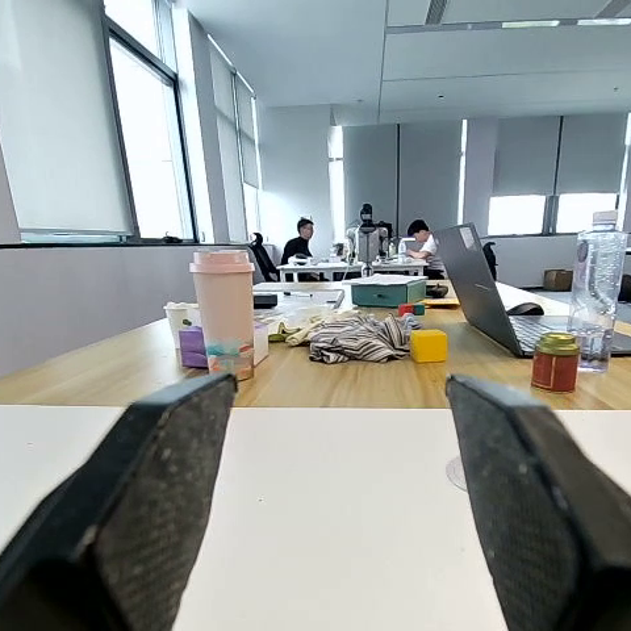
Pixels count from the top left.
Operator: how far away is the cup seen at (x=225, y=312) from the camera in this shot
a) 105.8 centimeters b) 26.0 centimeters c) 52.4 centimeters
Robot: c
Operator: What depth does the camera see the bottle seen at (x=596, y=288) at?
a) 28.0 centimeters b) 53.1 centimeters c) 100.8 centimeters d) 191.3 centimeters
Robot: b
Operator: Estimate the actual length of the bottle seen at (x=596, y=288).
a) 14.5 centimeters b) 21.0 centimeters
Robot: b
